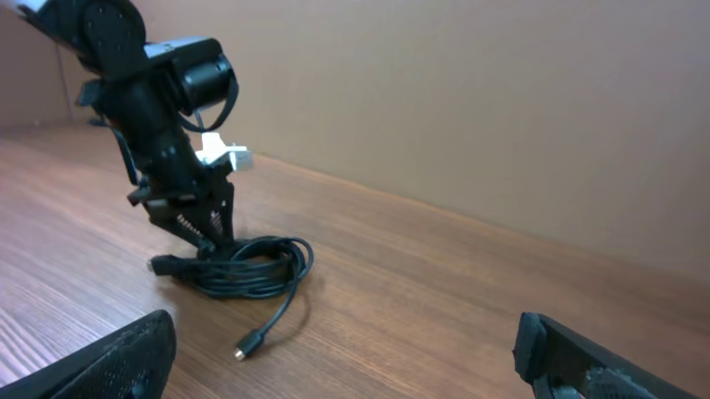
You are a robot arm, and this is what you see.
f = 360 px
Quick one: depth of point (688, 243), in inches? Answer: 19.5 inches
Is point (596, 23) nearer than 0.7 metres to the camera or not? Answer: yes
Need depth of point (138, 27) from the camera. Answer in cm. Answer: 29.6 centimetres
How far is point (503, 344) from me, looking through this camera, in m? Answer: 0.357 metres
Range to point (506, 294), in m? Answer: 0.434 metres
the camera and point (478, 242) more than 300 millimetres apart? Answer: yes
